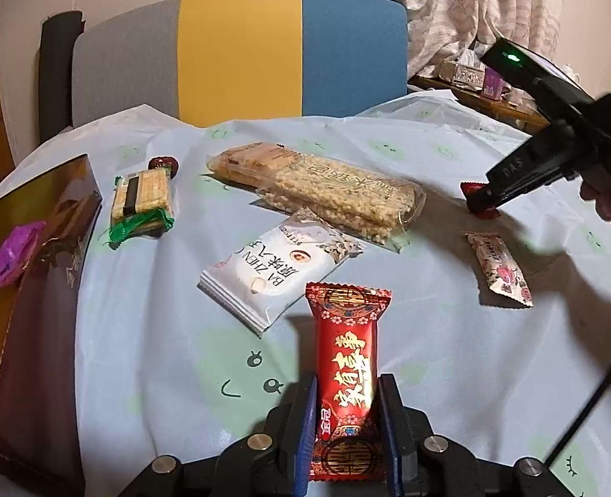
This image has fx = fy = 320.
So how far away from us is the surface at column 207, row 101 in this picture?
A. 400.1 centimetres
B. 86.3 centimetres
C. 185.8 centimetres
B
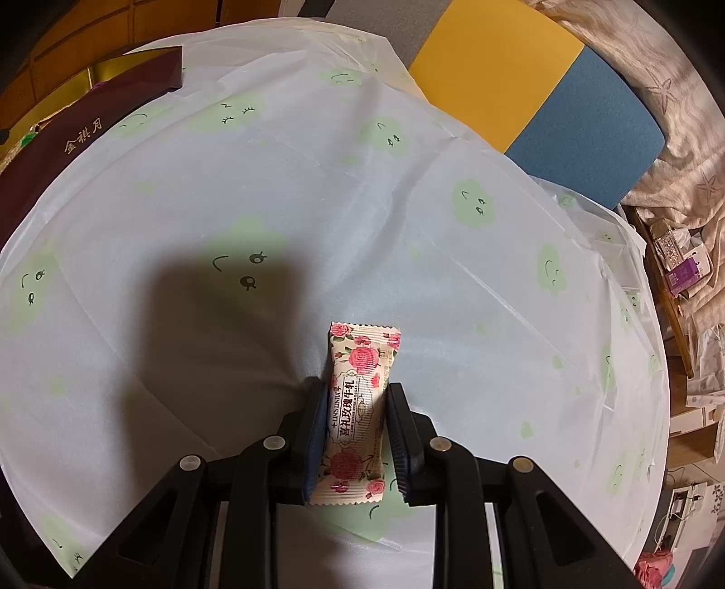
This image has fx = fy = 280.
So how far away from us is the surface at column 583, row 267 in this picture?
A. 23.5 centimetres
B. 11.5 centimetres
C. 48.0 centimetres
A
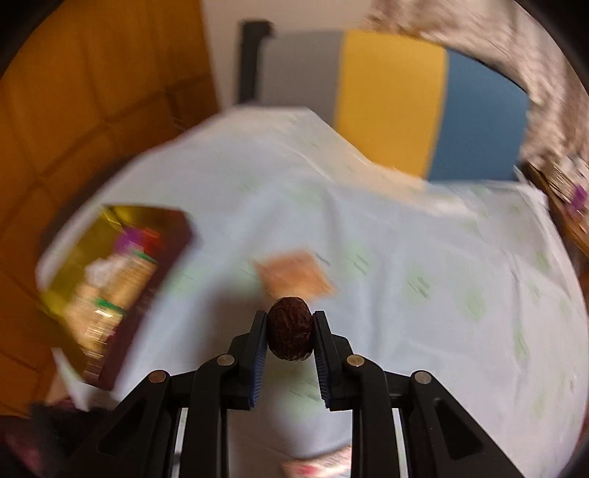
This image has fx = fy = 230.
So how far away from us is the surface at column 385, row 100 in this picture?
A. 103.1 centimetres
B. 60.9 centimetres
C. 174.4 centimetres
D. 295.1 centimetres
B
